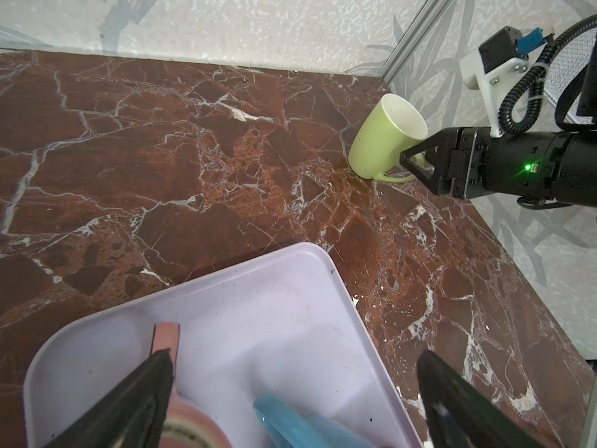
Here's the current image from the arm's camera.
[request] does pixel [197, 290] sit further than 10 cm away from the lens
[reply] Yep.
[request] Depth of pixel [71, 165] from the viewer, in centimetres? No need to be exact.
[reply] 25
[request] If you stretched a string from pixel [119, 155] straight to pixel [197, 290], how long would it be, in centimetres? No need to be exact.
[reply] 16
[request] Guess how far pixel [103, 246] is from the lens. [centimetres] No need to be exact.
[reply] 23
